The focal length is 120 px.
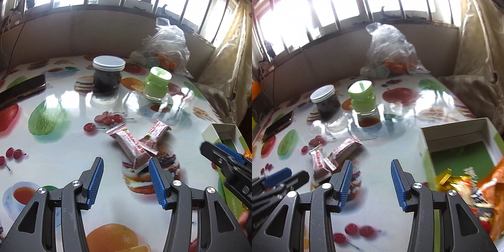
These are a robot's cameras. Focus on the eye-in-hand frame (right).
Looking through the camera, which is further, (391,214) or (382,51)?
(382,51)

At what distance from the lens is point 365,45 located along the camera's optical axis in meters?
0.419

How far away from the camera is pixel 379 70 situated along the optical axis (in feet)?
1.266

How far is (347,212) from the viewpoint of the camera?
0.129 m

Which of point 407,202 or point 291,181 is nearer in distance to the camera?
point 407,202

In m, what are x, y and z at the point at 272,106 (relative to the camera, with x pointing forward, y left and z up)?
(0.474, 0.597, 0.125)

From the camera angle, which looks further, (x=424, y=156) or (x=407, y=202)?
(x=424, y=156)

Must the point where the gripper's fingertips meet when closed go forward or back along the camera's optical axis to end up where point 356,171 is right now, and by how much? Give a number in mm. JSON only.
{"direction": "forward", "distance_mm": 48}

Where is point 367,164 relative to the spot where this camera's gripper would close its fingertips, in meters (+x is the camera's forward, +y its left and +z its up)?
(0.055, 0.010, -0.017)

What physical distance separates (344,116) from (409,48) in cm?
28.0

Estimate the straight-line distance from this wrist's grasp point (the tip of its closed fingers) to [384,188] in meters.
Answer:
0.052

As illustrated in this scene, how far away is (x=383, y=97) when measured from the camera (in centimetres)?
31.1

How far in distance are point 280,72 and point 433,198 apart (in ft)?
2.345

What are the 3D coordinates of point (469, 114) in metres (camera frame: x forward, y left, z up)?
(0.215, -0.213, 0.030)

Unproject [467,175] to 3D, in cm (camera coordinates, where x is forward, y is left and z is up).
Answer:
(12.9, -13.5, -7.0)

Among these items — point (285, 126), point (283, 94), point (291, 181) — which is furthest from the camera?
point (283, 94)

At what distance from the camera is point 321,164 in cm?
17.4

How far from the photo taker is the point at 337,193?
69 mm

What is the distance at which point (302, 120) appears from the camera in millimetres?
313

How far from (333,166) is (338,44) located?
19.04 inches

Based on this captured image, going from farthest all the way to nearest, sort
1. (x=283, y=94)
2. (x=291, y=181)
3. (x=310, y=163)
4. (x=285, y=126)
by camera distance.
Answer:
(x=283, y=94) > (x=285, y=126) > (x=310, y=163) > (x=291, y=181)

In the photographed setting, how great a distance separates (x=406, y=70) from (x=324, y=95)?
0.273m

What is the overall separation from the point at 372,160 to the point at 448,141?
0.133 m

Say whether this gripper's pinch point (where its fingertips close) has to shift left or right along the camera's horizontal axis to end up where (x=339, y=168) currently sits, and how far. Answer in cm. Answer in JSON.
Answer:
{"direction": "left", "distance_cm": 5.6}

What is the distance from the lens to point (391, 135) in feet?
0.707

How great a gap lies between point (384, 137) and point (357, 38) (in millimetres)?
438

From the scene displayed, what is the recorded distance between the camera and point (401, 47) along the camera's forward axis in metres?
0.302
